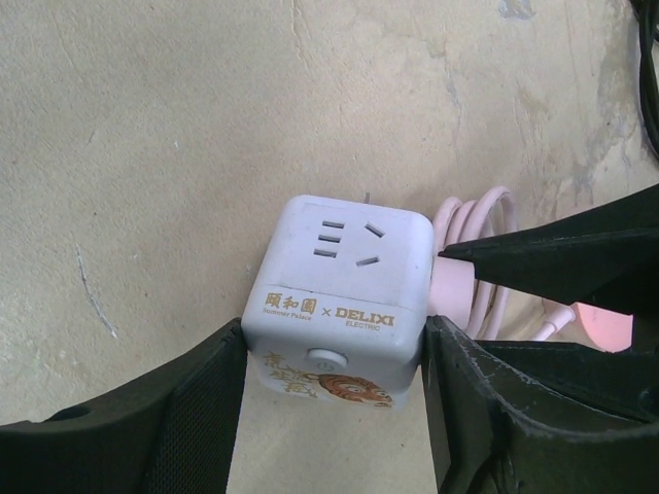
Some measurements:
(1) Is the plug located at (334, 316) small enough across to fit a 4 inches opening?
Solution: yes
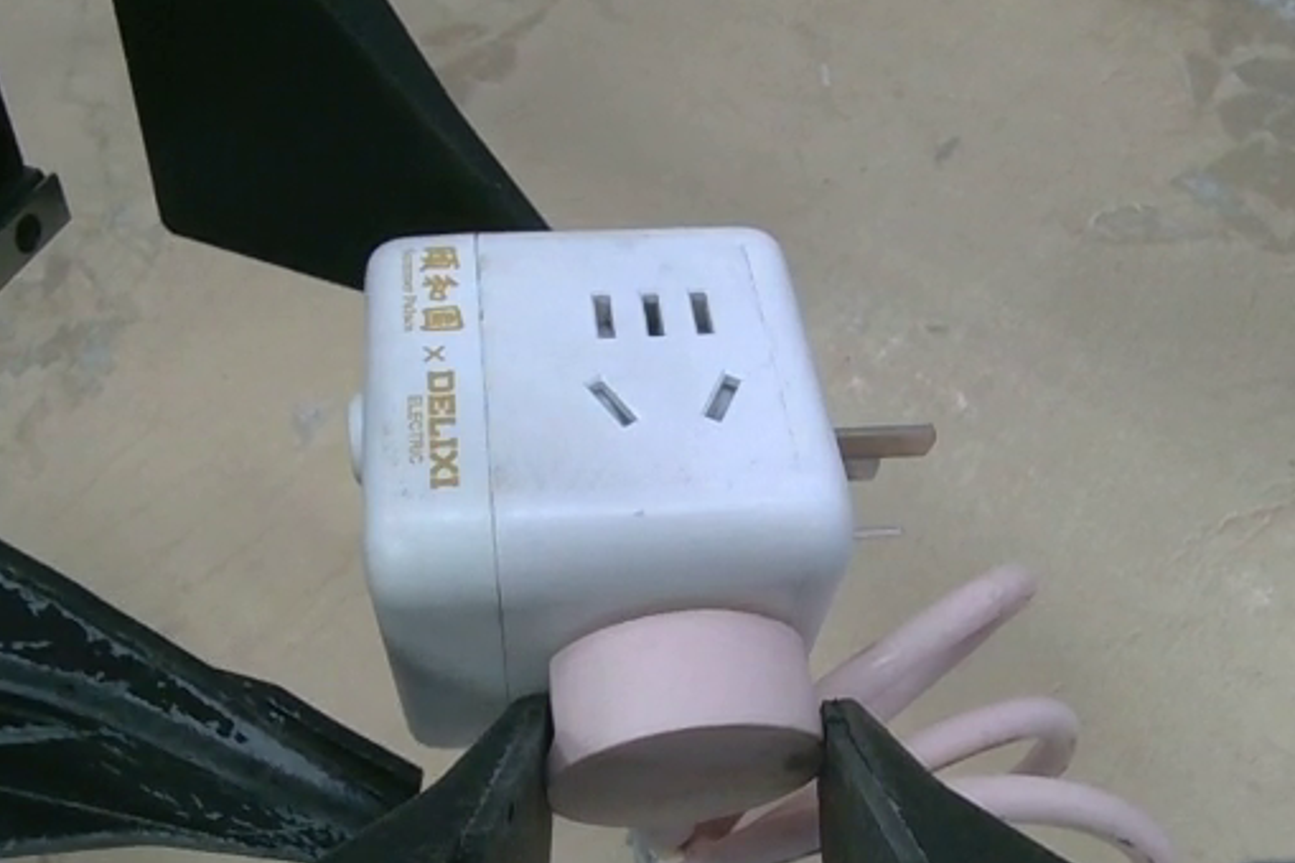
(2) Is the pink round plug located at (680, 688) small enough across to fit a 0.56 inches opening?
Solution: no
